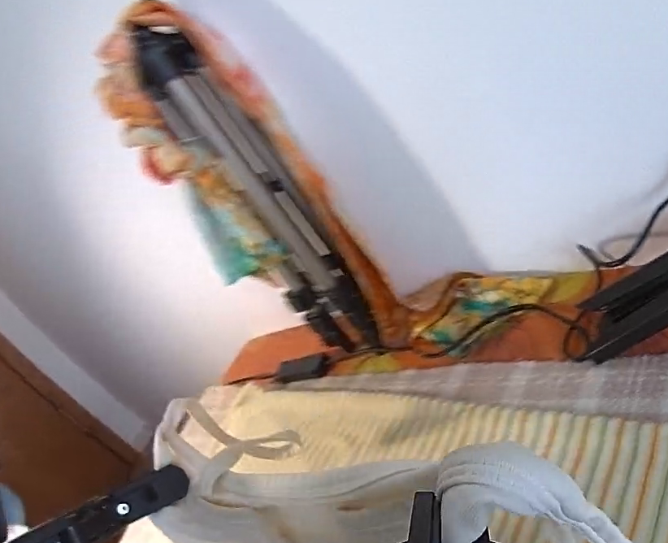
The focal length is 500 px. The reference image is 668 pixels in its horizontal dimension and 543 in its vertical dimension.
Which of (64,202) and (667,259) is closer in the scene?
(667,259)

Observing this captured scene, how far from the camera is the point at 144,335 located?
35.07 inches

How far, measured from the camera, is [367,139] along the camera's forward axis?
0.33m

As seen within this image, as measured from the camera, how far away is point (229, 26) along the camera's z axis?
312mm

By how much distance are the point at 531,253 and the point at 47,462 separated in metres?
1.65

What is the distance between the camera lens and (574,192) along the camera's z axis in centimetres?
27.0

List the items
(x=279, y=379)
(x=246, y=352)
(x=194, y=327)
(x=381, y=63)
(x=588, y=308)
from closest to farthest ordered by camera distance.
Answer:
(x=588, y=308)
(x=381, y=63)
(x=279, y=379)
(x=246, y=352)
(x=194, y=327)

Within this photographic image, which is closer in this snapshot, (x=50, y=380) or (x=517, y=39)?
(x=517, y=39)

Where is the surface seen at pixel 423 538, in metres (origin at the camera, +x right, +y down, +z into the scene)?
(0.016, 0.051, 0.085)

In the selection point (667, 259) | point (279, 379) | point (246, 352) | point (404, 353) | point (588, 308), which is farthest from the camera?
point (246, 352)

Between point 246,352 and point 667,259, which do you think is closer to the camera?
point 667,259

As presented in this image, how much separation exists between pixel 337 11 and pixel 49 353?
5.427 feet

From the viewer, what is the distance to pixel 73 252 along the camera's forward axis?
0.79 meters

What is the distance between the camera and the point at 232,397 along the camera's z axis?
20.81 inches

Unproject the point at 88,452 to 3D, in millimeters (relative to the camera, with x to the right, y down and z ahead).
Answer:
(-887, 563, 1507)

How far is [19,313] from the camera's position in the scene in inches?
58.48

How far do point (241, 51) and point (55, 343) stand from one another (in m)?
1.55

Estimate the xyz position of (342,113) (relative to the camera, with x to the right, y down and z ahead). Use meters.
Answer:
(0.002, -0.106, 0.323)

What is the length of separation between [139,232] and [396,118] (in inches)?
16.08

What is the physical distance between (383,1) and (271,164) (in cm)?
13.2

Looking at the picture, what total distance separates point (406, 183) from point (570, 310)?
13.9 cm

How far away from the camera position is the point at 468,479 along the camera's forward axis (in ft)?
0.35

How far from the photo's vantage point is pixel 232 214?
1.134 ft
